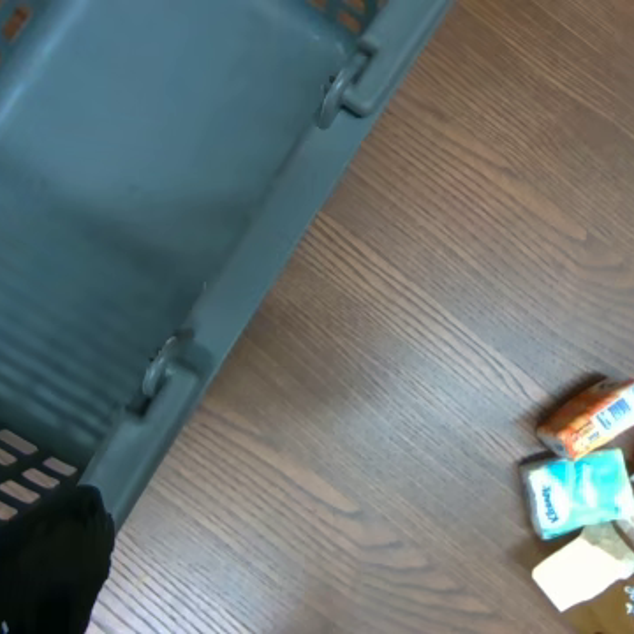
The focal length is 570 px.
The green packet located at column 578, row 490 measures 5 cm across.
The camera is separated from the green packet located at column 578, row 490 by 42 cm.
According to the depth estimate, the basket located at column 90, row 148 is 41 cm from the camera.
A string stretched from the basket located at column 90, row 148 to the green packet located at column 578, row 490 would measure 43 cm.
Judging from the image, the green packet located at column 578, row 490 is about 8 cm long.
